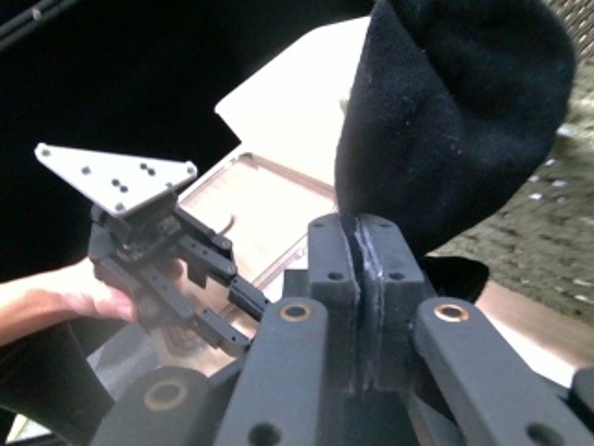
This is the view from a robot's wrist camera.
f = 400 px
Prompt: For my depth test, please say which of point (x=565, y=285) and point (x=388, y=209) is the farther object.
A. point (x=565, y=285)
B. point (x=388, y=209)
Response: A. point (x=565, y=285)

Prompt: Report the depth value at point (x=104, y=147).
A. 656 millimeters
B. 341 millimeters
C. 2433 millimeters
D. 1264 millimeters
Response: D. 1264 millimeters

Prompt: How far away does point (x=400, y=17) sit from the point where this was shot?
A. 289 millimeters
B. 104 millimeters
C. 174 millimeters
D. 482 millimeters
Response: B. 104 millimeters

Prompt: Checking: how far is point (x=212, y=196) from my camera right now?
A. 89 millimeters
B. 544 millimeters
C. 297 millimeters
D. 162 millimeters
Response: B. 544 millimeters

